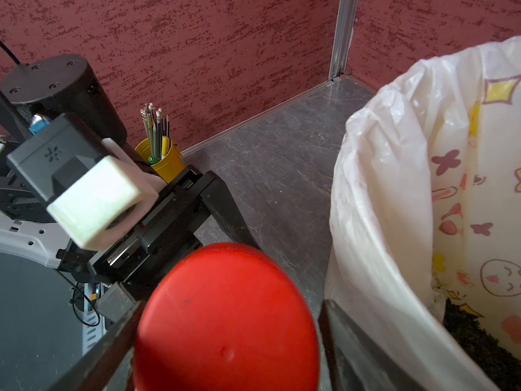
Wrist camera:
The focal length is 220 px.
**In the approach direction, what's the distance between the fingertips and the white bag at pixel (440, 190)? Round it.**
Roughly 14 cm

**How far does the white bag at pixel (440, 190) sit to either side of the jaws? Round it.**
Right: 21 cm

